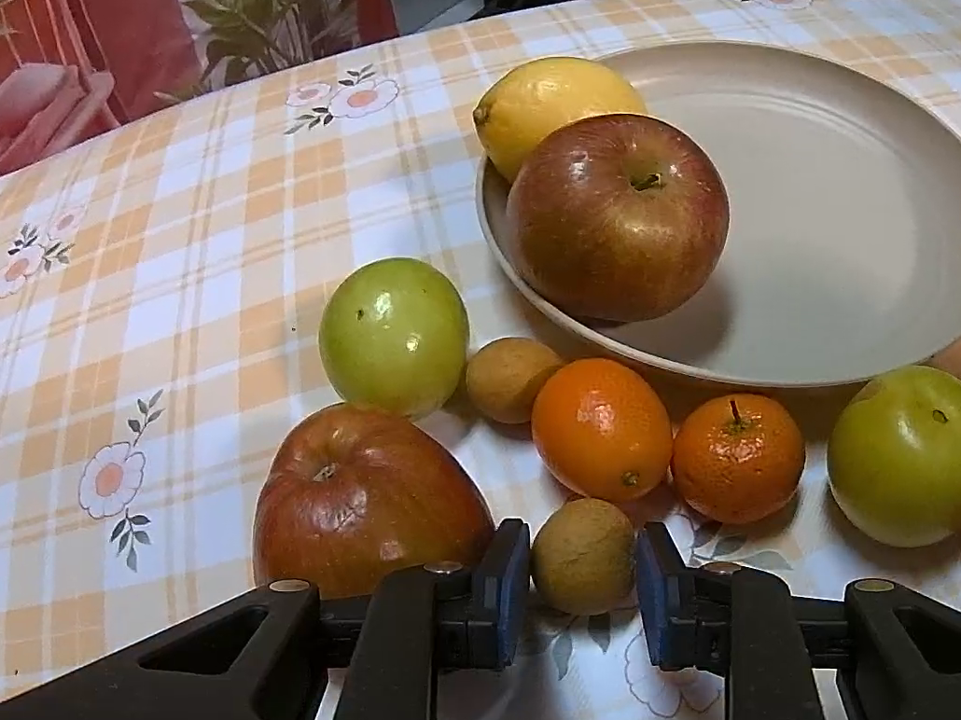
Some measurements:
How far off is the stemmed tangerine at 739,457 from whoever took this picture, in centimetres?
The stemmed tangerine at 739,457 lies at roughly 17.2 cm from the camera.

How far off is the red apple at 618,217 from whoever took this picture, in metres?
Relative to the camera, the red apple at 618,217 sits at a depth of 0.180 m.

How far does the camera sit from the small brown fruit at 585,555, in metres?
The estimated depth of the small brown fruit at 585,555 from the camera is 0.155 m.

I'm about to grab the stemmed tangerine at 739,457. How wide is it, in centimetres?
To fit around the stemmed tangerine at 739,457, the fingers should spread 3.5 cm.

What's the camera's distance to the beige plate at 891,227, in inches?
The depth of the beige plate at 891,227 is 9.8 in.

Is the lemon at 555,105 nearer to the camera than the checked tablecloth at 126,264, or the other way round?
Of the checked tablecloth at 126,264 and the lemon at 555,105, the shallower in depth is the lemon.

